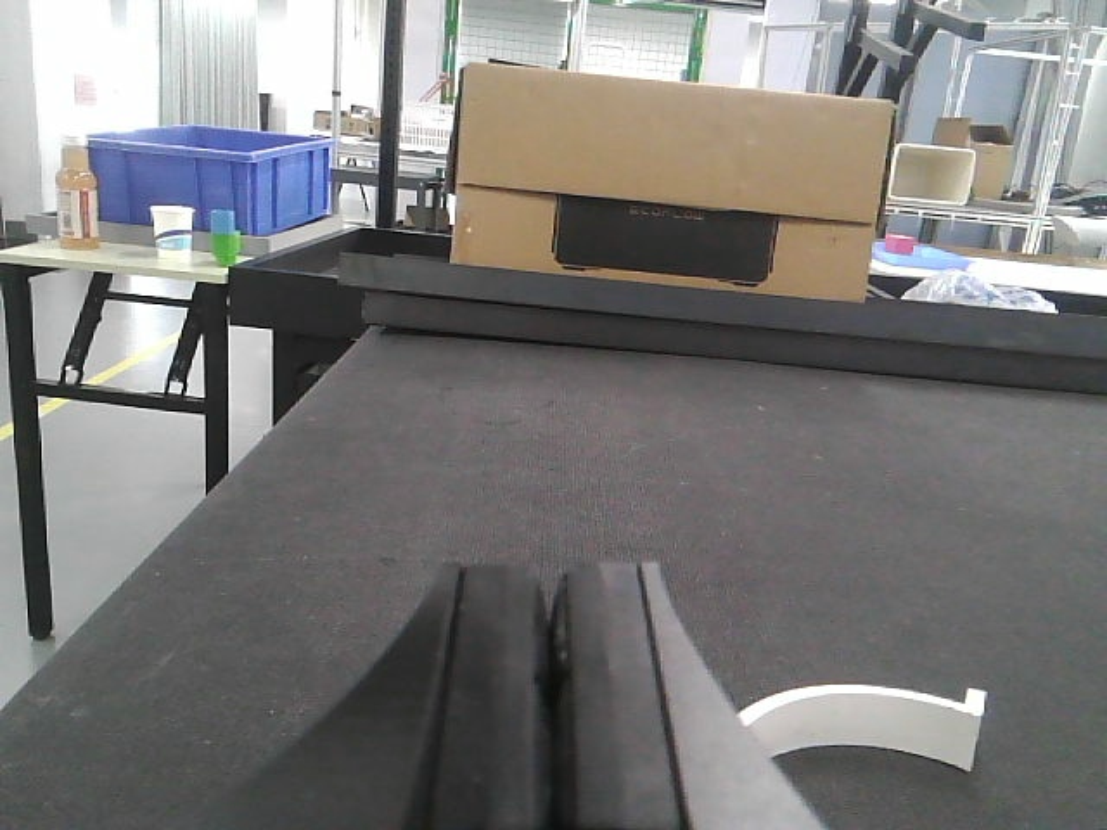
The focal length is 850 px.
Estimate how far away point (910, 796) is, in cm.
33.5
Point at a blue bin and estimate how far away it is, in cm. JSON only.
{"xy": [208, 178], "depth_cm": 141.6}
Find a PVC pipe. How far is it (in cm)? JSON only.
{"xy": [865, 709], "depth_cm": 35.5}
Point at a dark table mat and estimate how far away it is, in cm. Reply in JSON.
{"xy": [692, 467], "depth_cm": 63.5}
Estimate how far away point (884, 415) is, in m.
0.792
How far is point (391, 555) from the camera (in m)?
0.476
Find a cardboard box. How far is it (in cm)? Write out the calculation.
Position in the image: (675, 173)
Opposite edges: (452, 161), (883, 203)
Apparent span = sqrt((883 - 452)**2 + (203 - 161)**2) = 433 px
Real span ~ 46.8 cm
Distance = focal length * real span / apparent span = 850 * 46.8 / 433 = 91.9 cm
